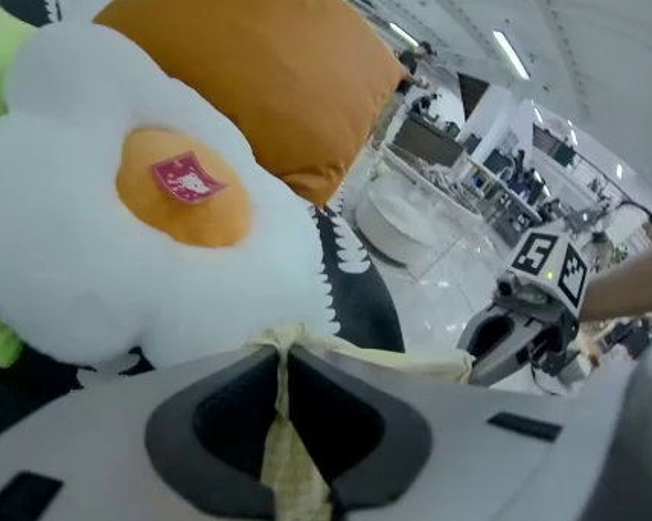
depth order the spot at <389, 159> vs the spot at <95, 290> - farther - the spot at <389, 159>
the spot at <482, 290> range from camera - 1700 millimeters
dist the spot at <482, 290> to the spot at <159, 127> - 2097 millimeters
